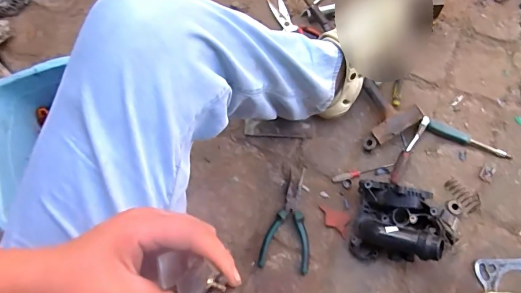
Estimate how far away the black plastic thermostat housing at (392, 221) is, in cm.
68.8
